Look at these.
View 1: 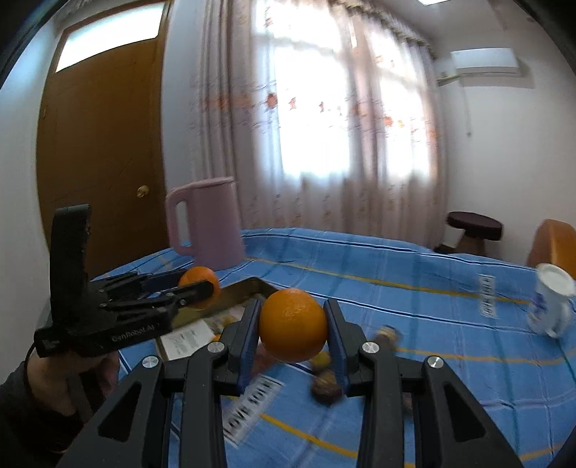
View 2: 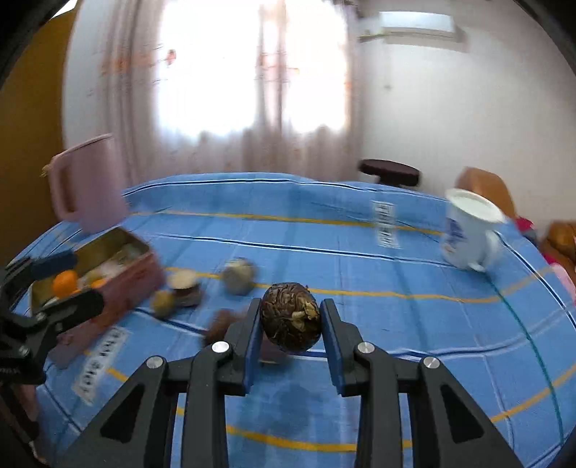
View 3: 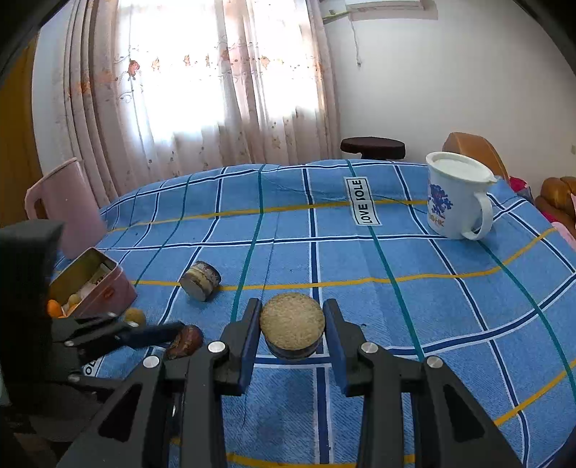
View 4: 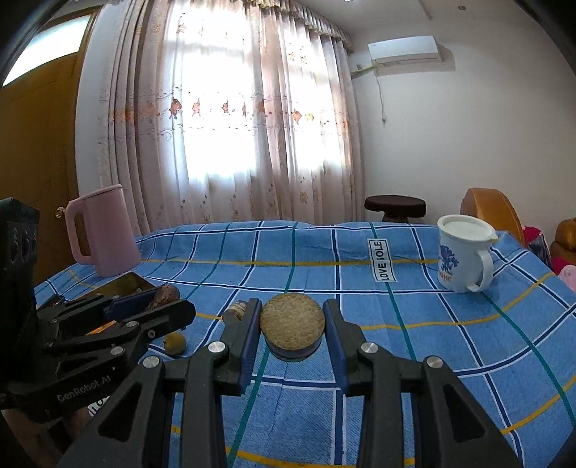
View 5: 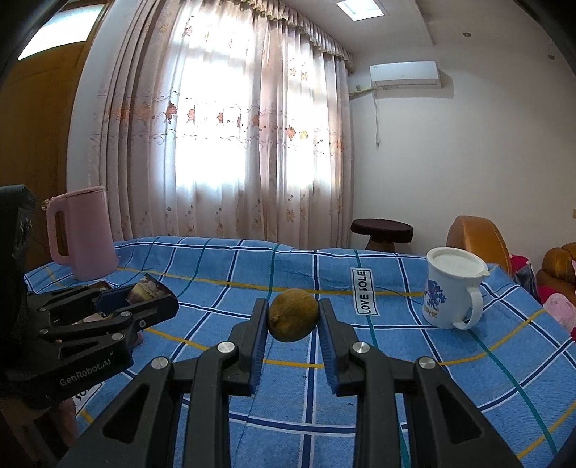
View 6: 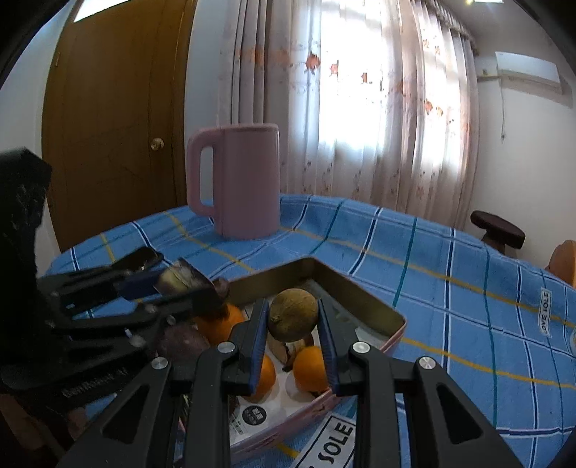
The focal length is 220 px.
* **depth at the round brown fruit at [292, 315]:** 10 centimetres
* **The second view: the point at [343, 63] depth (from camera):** 169 centimetres
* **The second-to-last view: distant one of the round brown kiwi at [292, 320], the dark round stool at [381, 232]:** The dark round stool
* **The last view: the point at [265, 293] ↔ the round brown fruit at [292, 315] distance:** 16 centimetres
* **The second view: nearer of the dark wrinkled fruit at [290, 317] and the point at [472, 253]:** The dark wrinkled fruit at [290, 317]
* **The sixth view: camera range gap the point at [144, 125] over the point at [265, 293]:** 52 centimetres
